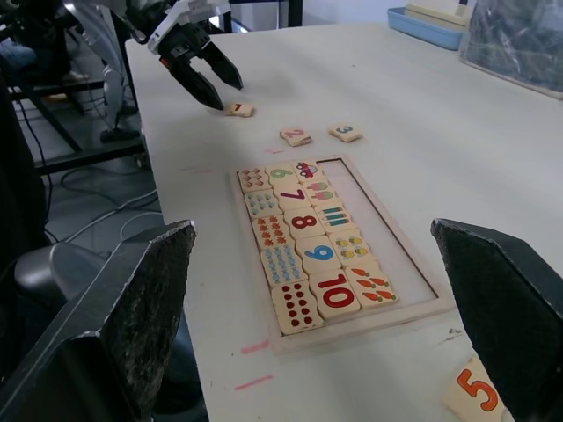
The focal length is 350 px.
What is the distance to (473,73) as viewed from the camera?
1.980 feet

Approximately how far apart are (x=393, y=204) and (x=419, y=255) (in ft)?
0.20

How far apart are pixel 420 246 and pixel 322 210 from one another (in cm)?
8.7

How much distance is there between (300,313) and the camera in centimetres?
22.7

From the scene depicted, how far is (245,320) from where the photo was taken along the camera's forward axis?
226 mm

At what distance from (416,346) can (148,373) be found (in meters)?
0.19

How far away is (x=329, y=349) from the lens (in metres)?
0.21

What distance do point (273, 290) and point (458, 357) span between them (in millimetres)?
124

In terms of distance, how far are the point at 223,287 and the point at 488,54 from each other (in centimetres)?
63.0

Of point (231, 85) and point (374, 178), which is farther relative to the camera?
point (231, 85)

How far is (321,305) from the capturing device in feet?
0.76

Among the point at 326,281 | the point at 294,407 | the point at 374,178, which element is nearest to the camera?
the point at 294,407

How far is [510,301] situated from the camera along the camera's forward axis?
2.63 inches

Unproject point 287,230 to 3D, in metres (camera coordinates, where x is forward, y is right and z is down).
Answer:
(0.285, 0.007, 0.019)

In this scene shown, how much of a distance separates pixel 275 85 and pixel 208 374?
442 millimetres

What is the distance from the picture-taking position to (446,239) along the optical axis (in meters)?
0.09

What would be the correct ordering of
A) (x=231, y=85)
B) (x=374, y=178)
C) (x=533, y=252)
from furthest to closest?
(x=231, y=85) > (x=374, y=178) > (x=533, y=252)

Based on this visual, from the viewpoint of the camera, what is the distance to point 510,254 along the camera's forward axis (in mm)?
69

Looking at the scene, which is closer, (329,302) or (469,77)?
(329,302)

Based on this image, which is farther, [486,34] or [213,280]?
[486,34]

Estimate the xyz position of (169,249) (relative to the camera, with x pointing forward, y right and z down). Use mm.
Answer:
(85, -27, 10)

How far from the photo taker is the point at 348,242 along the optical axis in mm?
275

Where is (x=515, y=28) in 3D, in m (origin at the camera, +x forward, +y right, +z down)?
(0.543, 0.383, -0.289)
